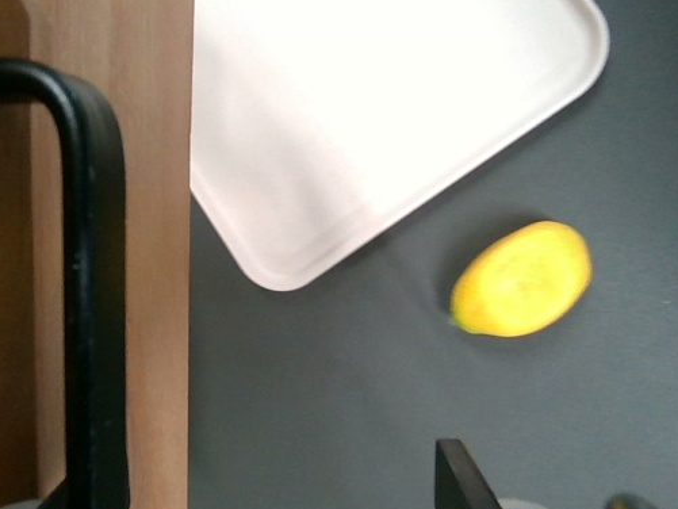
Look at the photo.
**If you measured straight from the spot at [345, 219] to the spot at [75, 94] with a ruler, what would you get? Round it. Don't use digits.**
Twenty-six centimetres.

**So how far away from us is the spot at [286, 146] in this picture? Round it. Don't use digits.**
Thirty-six centimetres.

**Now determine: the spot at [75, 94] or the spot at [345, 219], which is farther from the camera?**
The spot at [345, 219].

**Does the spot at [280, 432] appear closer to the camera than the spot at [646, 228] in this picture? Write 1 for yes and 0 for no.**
0

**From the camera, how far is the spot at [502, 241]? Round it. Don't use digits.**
Thirty-one centimetres.

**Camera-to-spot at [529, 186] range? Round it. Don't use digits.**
Thirty-three centimetres.

